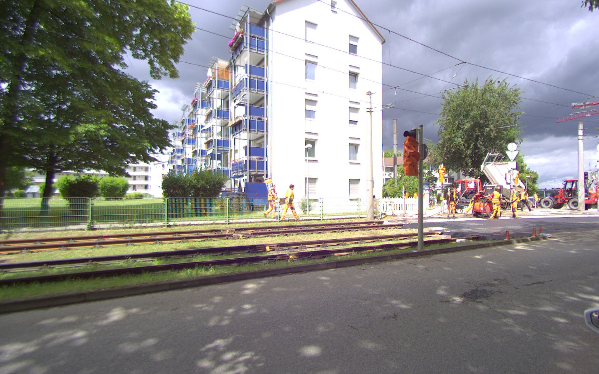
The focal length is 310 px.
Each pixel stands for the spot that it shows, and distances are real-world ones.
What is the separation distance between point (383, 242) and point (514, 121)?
2136 inches

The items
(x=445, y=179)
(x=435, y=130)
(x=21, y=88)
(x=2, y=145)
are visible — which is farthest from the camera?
(x=445, y=179)

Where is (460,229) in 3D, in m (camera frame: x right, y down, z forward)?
(5.98, 1.47, 11.62)

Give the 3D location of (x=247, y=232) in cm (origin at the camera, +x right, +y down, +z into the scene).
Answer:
(-187, 142, 1067)

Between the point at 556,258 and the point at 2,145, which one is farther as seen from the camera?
the point at 2,145

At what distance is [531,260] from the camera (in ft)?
22.0

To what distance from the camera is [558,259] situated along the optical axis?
6858 mm

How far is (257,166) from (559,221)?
57.4 feet

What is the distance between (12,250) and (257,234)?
21.1 ft

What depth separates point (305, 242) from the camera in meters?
9.40

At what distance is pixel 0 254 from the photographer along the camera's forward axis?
7.09m

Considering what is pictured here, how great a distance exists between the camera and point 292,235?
1075 cm

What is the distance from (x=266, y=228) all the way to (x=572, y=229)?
12.2 metres

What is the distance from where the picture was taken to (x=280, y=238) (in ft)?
33.8

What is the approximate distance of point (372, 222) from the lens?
15.5m

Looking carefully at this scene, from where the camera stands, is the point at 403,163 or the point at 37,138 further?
the point at 37,138

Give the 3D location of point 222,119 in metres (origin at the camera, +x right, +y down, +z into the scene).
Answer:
(-7.80, -6.63, 30.36)

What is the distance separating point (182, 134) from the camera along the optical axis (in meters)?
44.2

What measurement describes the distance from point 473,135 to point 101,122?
166ft

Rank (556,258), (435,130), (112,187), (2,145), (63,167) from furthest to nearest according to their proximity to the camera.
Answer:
(435,130) > (112,187) > (63,167) > (2,145) > (556,258)

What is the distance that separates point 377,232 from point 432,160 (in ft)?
155

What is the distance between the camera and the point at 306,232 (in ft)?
37.5
